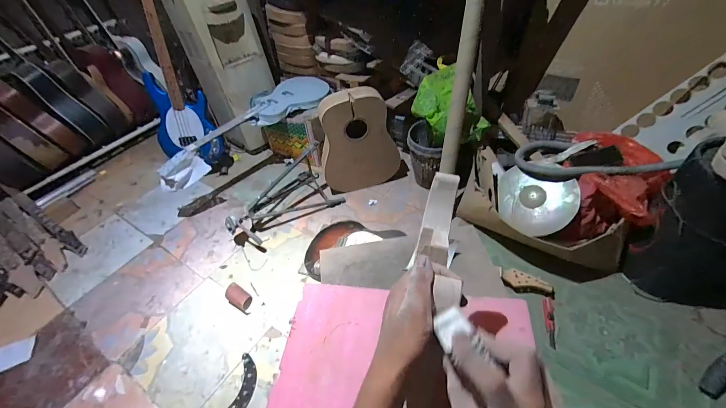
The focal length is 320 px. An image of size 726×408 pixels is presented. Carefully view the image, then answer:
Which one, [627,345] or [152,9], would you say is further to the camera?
[152,9]

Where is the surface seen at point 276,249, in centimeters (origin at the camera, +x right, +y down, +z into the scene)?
(-38.5, 20.2, 141.9)

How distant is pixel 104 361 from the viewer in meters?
1.162

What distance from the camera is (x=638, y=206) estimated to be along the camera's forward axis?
1037 mm

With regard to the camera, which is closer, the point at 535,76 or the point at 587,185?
the point at 587,185

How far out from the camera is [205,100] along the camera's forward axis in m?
1.657

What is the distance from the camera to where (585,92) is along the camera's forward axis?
1.341 meters

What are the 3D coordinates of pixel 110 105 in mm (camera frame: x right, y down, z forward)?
(-1541, -598, 1943)

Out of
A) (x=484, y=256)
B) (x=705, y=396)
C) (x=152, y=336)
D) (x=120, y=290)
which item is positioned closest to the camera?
(x=484, y=256)

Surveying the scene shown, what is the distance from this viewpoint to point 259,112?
1582mm

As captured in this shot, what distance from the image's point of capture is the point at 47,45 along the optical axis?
1.697m

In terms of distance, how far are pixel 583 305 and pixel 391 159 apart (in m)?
0.951

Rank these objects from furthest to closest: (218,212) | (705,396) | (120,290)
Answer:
(218,212), (120,290), (705,396)

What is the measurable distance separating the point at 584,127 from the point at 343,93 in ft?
3.427

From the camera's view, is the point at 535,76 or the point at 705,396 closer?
the point at 705,396

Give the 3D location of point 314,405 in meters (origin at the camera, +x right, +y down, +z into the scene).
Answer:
(-0.100, 0.413, 0.654)

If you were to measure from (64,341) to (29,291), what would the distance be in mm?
348

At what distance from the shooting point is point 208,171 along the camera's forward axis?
4.876ft

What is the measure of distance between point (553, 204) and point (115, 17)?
8.296 feet

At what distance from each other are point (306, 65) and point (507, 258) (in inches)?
57.29

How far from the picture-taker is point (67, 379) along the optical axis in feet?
3.695

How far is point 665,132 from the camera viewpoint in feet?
3.881

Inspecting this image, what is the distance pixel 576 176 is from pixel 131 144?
245.9cm
